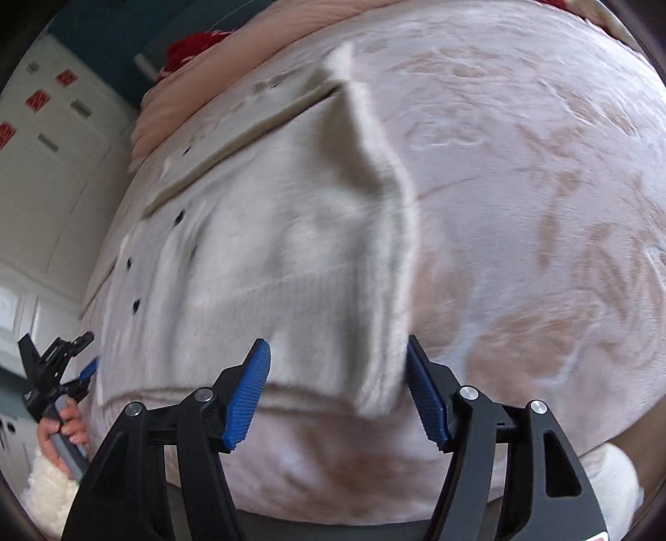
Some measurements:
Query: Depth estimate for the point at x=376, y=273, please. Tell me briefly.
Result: Maybe 0.12 meters.
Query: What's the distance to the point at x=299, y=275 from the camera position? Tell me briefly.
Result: 0.15 meters, roughly.
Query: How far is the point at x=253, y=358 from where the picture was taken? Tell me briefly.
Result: 0.10 meters.
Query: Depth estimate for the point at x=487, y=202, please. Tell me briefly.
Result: The camera is 0.13 meters from the point at x=487, y=202.
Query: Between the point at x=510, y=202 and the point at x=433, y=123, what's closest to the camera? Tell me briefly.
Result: The point at x=510, y=202, by the look of it.
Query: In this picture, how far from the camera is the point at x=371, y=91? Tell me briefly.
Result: Its depth is about 0.23 meters.
